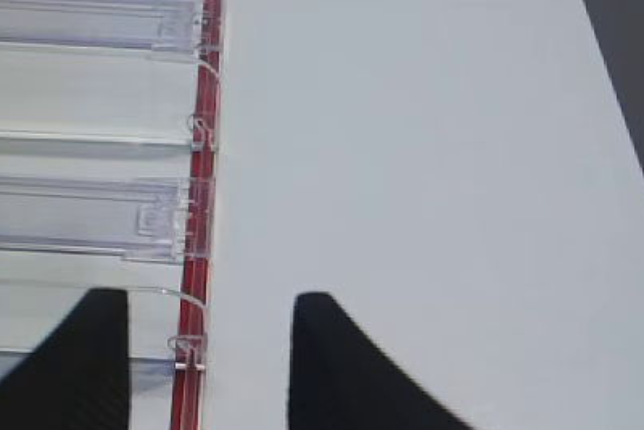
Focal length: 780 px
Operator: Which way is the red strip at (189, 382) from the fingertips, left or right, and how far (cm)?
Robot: 1.0 cm to the left
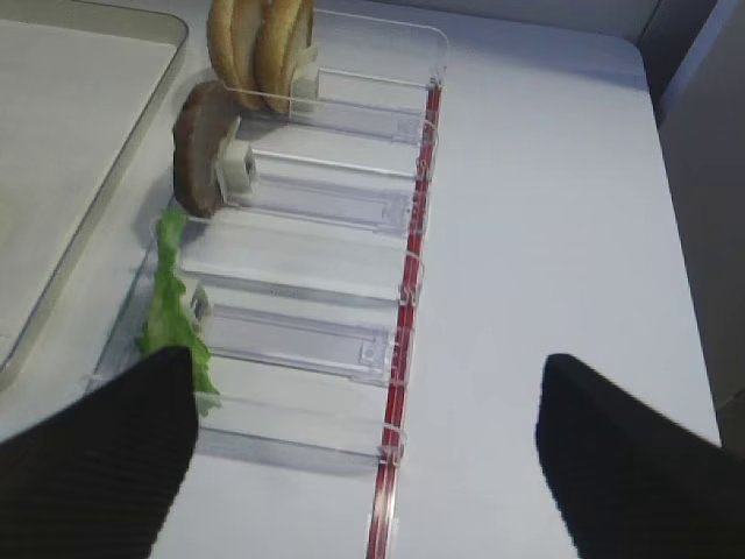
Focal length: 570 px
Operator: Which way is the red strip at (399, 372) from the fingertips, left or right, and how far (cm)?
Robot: 1.7 cm to the right
